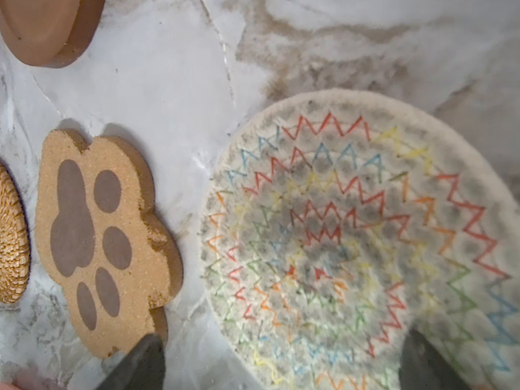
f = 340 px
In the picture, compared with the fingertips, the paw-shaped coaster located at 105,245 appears higher.
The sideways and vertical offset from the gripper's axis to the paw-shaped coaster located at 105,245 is 90 mm left and 26 mm down.
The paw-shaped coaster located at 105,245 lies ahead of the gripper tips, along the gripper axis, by 72 mm.
